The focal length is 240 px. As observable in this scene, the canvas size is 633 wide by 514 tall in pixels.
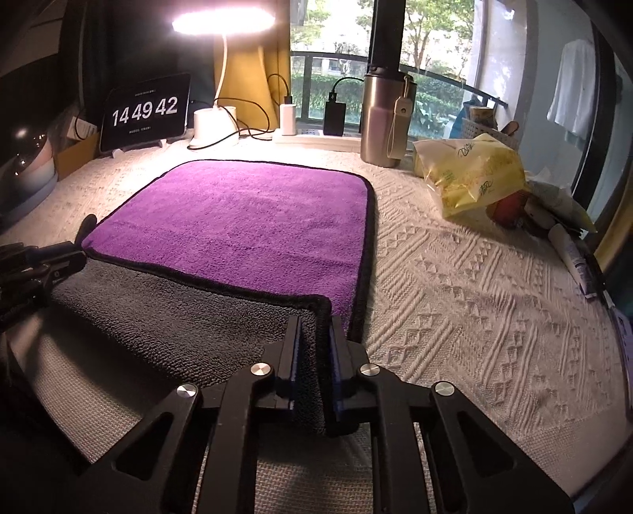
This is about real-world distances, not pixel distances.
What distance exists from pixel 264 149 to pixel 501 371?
0.442 m

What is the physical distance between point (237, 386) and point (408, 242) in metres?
0.189

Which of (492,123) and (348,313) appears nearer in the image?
(348,313)

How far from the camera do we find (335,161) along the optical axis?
1.228 ft

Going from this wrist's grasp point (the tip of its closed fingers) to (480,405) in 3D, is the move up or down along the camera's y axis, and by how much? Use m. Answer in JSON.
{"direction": "down", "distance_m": 0.048}

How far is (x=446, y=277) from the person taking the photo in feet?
0.578

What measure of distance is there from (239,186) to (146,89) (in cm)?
47.1

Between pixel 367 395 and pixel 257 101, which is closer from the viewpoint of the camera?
pixel 367 395

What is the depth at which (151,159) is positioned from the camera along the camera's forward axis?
1.192ft

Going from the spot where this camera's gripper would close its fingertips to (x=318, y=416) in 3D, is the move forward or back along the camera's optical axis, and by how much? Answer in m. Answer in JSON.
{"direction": "back", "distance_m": 0.035}

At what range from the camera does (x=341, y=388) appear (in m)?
0.072

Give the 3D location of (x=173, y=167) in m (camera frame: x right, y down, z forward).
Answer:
(-0.224, -0.146, 0.326)

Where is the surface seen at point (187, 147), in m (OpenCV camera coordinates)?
(-0.250, -0.220, 0.402)

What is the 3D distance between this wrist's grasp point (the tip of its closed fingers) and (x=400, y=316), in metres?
0.059

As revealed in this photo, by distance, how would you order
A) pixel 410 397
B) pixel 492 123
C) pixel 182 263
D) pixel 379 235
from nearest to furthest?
pixel 410 397 → pixel 182 263 → pixel 379 235 → pixel 492 123

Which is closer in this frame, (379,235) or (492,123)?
(379,235)

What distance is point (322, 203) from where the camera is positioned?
9.62 inches

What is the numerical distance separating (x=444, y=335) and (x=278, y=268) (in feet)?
0.398

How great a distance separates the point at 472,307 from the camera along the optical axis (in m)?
0.152

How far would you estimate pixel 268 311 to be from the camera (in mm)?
136

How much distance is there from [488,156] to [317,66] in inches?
78.14

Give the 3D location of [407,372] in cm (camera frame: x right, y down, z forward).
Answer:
(5.2, 6.3, 11.7)

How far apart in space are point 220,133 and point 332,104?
0.758 ft

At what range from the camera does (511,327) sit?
0.135 meters

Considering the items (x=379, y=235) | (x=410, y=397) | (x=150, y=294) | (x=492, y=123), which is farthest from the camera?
(x=492, y=123)

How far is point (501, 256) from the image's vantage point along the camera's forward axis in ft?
0.662

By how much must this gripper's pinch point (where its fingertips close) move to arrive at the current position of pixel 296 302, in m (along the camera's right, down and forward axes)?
(-0.011, -0.011, 0.013)
